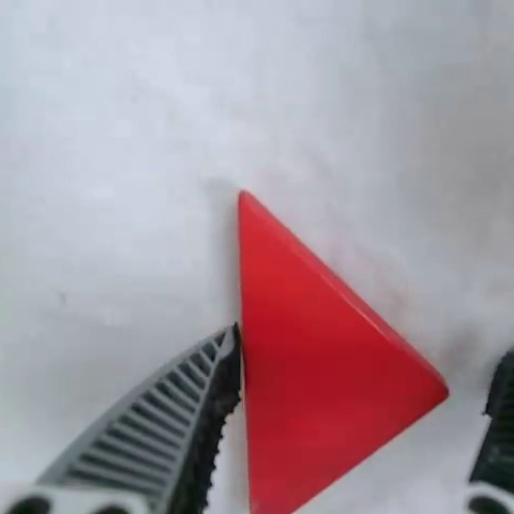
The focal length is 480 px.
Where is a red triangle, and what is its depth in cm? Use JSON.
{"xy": [336, 384], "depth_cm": 11.8}
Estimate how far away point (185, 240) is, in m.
0.115
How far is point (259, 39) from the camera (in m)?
0.100
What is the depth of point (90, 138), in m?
0.109
